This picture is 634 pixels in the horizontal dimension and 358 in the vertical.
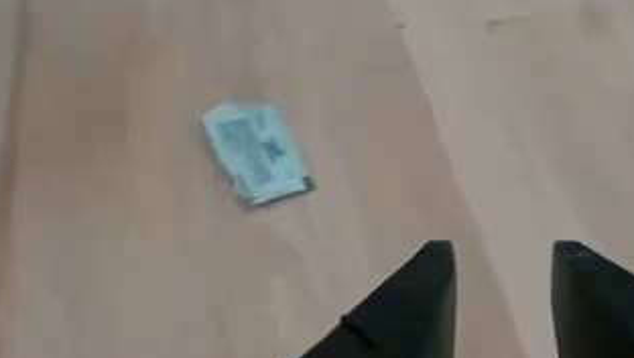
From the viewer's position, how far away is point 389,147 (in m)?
0.306

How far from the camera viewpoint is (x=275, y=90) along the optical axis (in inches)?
13.01

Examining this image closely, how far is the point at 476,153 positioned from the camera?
30.1 cm

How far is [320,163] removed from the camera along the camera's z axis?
0.994 ft

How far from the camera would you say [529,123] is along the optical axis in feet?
1.017

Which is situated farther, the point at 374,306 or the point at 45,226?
the point at 45,226

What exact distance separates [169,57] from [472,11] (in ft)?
0.536

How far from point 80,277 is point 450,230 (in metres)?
0.148

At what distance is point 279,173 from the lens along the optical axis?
300 millimetres

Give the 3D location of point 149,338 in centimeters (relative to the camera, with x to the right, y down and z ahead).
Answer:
(-6.0, 5.9, 26.1)

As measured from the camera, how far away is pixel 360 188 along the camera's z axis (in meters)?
0.294

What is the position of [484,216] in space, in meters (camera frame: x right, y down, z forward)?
(0.074, 0.016, 0.281)

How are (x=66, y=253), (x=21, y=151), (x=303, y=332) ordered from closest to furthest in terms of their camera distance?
(x=303, y=332) < (x=66, y=253) < (x=21, y=151)

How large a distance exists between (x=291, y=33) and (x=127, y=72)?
0.273 feet

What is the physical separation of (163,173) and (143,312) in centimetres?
6.5

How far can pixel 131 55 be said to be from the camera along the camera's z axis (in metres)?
0.349

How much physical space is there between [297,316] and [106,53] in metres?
0.175

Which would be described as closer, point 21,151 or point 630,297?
point 630,297

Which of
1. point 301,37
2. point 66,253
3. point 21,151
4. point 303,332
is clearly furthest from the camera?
point 301,37

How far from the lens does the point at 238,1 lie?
37.2 cm

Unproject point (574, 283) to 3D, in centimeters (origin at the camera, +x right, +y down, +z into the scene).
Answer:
(3.5, 1.4, 8.6)

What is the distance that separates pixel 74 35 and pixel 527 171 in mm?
239

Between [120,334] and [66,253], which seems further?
[66,253]
